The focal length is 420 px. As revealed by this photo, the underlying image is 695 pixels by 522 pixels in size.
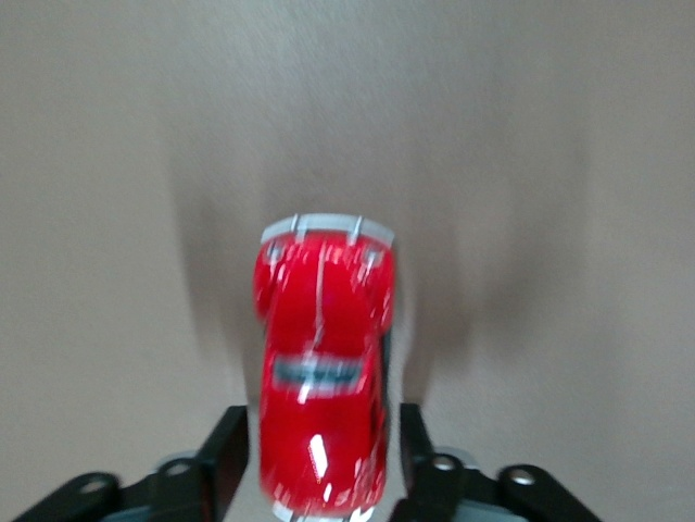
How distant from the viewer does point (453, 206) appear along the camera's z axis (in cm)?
13.7

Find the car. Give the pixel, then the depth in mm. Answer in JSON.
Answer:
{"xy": [323, 479], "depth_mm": 122}

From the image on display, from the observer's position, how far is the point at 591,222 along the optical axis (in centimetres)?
13.5

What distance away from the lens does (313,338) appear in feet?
0.399

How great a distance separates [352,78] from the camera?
0.429ft

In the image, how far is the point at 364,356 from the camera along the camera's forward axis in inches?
4.90

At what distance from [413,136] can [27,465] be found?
0.196m

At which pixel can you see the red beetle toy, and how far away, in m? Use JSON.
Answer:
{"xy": [323, 381], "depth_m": 0.121}

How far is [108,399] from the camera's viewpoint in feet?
0.524

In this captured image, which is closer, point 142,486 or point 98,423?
point 142,486

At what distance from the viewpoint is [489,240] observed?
0.138m

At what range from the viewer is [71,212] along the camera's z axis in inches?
5.73

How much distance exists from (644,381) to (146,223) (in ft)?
0.593

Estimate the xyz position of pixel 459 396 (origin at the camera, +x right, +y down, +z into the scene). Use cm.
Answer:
(3.9, 4.7, 15.0)

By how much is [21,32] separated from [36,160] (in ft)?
0.130

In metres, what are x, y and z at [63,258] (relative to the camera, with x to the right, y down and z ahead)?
(-0.103, -0.003, 0.149)

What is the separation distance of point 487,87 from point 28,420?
0.207 metres

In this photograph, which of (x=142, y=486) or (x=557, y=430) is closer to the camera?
(x=142, y=486)
